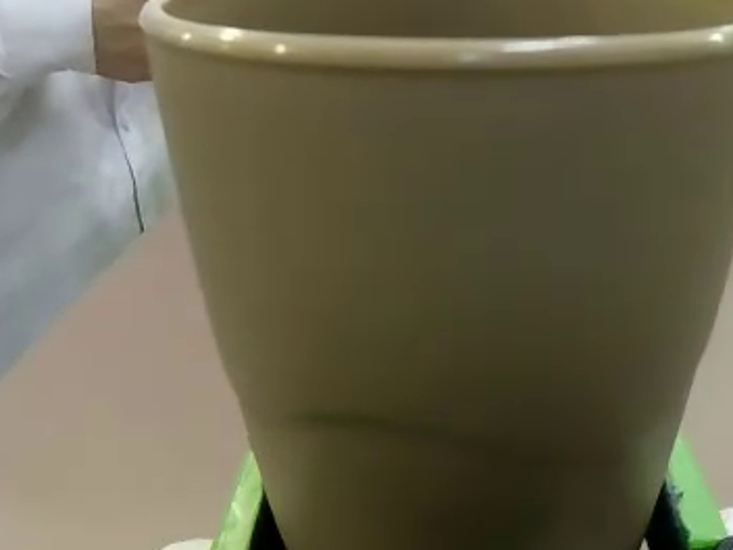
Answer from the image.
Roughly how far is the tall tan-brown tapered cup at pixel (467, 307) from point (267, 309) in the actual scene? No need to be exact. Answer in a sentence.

That's roughly 2cm.

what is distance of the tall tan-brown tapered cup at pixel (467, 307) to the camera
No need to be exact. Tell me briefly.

Depth: 7cm.

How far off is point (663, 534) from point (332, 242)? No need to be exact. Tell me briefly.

approx 8cm

